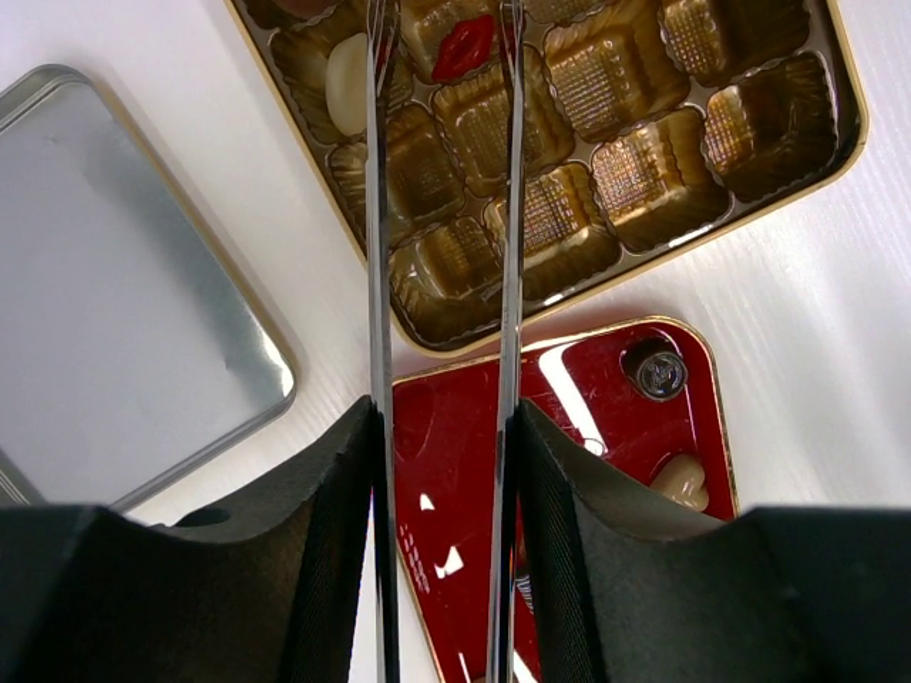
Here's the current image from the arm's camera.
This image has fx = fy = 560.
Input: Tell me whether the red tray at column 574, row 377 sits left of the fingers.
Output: No
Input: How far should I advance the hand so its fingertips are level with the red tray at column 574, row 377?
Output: 7.9 centimeters ahead.
